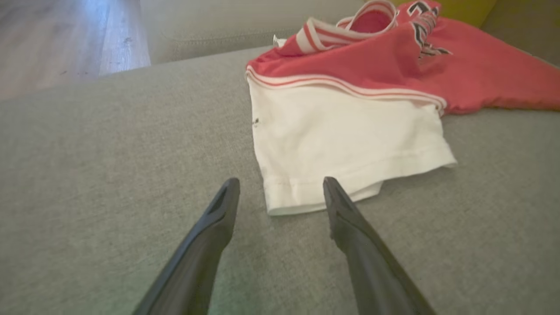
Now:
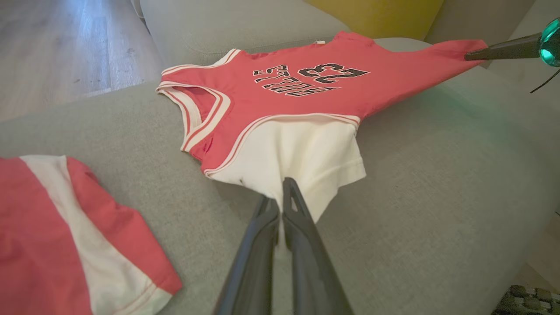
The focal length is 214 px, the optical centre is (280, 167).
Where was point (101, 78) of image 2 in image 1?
[90, 71]
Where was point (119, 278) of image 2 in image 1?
out of view
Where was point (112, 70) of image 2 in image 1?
[103, 61]
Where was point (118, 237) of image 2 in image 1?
out of view
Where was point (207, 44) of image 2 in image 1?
[184, 28]
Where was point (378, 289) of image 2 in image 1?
out of view
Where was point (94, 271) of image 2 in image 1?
out of view
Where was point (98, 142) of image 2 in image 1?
out of view
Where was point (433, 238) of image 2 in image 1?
out of view
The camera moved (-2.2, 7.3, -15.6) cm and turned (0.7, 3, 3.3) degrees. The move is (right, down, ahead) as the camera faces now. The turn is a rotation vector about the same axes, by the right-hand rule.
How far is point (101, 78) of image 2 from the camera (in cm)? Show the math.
Match in image 1: (90, 71)
Lens distortion: too large to triangulate
Estimated depth ≈ 100.2 cm
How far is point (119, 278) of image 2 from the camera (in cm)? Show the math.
Match in image 1: out of view, so can't triangulate
Estimated depth ≈ 14.0 cm
